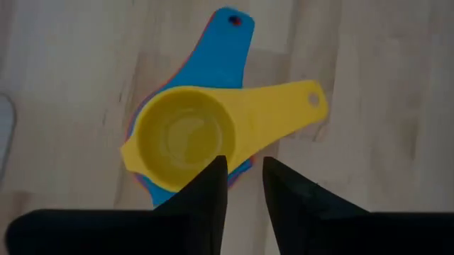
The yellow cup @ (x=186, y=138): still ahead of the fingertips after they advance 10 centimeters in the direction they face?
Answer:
No.
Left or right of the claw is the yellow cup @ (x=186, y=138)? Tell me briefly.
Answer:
Relative to the end effector, the yellow cup @ (x=186, y=138) falls on the left.
